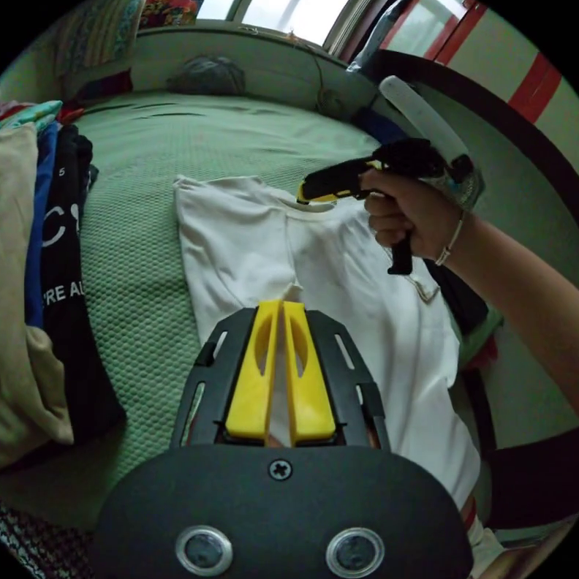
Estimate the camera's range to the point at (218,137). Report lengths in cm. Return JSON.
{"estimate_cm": 49.2}
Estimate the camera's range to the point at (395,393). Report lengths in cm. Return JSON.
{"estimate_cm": 27.0}
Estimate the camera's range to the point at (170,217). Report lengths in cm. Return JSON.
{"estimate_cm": 28.4}
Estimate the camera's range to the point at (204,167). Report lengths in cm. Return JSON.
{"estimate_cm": 38.2}
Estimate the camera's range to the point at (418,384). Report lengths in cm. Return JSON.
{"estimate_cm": 29.6}
